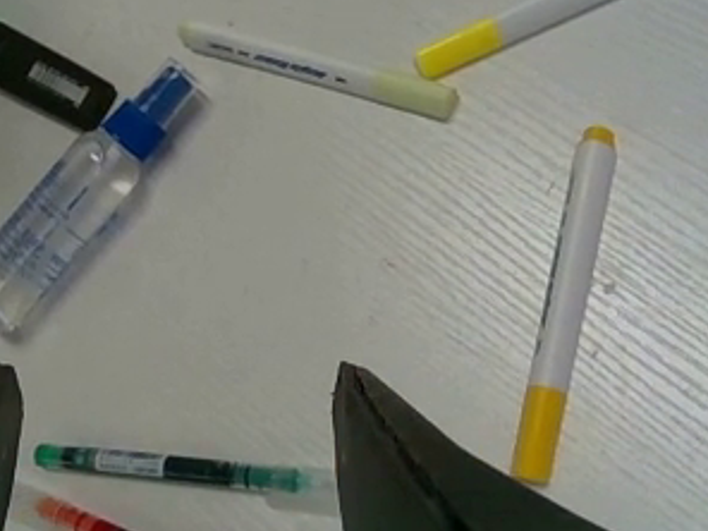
Query: How far back from the lens is the spot at pixel x=304, y=336?
Result: The depth of the spot at pixel x=304, y=336 is 13.9 inches.
Query: distance camera the spot at pixel x=290, y=116
Result: The photo places the spot at pixel x=290, y=116 at a depth of 14.9 inches.
Query: Quick one: depth of the spot at pixel x=173, y=92?
Result: In this image, the depth of the spot at pixel x=173, y=92 is roughly 14.7 inches.
